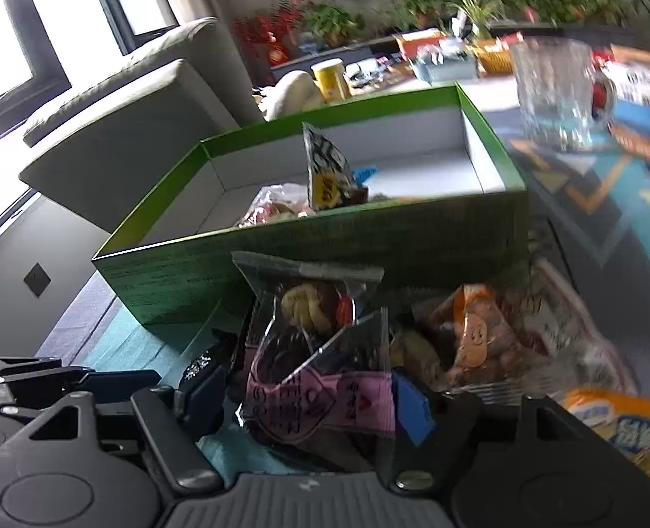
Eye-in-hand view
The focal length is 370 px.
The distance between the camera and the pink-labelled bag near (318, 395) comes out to 12.4 cm.
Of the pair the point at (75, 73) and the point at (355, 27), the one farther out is the point at (355, 27).
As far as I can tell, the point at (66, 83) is 114.1 cm from the camera.
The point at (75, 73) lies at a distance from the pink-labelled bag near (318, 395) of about 184.5 cm.
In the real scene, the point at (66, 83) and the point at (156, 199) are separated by 144.0 cm, point to point.
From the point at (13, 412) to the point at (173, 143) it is 65.1 cm.
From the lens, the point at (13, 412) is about 9.7 cm away.
